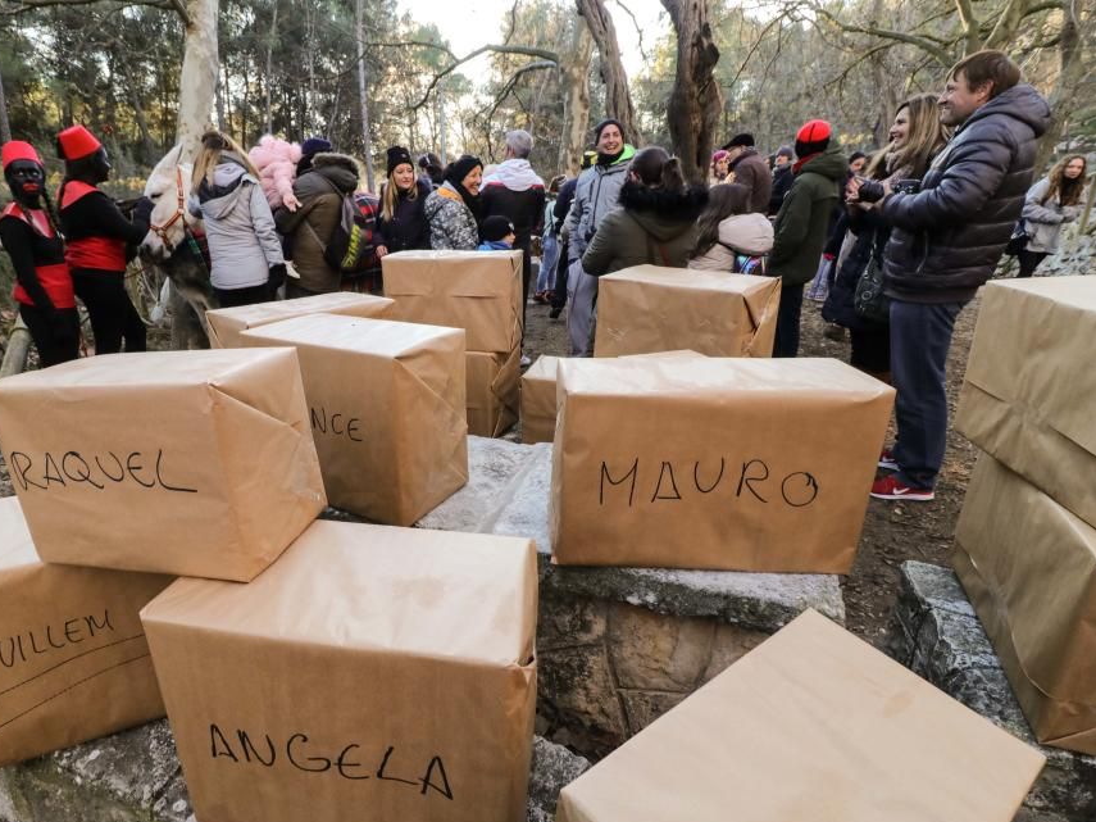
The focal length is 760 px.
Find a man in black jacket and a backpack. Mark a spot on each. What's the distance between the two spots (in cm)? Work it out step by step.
Man in black jacket: pixel (953, 250), depth ≈ 251.8 cm
Backpack: pixel (342, 235), depth ≈ 370.0 cm
Offset in the image plane ≈ 224.1 cm
Depth offset = 370.0 − 251.8 = 118.2 cm
Distance = √(offset in the image plane² + depth offset²) = √(224.1² + 118.2²) = 253.4 cm
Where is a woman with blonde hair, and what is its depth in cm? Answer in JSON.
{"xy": [876, 231], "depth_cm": 312.3}
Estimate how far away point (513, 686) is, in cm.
123.3
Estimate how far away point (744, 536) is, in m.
1.723
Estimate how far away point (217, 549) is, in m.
1.431
